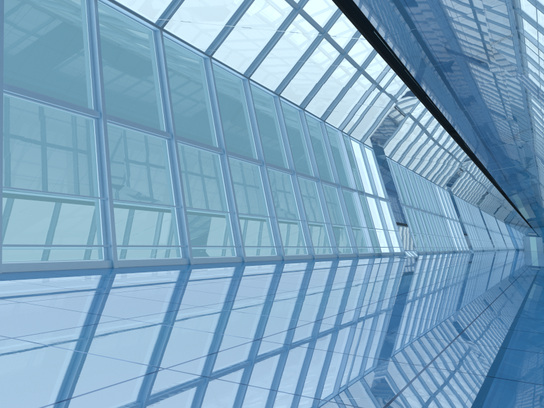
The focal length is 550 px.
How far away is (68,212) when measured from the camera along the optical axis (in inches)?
1855

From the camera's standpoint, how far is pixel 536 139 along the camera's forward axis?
60.5 ft

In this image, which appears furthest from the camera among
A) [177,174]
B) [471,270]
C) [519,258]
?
[519,258]

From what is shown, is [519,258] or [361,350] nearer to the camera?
[361,350]

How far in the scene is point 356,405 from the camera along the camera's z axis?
254 centimetres

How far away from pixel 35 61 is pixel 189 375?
5389cm

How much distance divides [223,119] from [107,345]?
124 feet

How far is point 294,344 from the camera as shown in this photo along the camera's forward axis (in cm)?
369

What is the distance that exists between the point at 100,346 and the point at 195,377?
30.0 inches

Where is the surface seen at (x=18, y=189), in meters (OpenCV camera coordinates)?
(-3.16, -0.18, 7.13)

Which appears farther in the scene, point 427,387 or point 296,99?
point 296,99

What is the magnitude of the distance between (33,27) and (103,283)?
51.8m

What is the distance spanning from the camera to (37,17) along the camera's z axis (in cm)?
5043

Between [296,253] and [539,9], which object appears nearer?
[539,9]

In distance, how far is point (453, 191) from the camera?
148ft

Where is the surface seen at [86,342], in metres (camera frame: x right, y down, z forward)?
(-1.01, 0.71, 3.34)

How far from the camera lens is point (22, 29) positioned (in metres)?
50.7

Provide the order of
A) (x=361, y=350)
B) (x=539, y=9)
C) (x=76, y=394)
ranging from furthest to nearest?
(x=539, y=9), (x=361, y=350), (x=76, y=394)

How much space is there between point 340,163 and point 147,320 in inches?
1404

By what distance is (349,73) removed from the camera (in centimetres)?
1110

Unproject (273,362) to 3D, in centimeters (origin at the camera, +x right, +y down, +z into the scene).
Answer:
(1, 77, 319)

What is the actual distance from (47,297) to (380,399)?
328 cm

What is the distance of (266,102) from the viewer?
3980cm
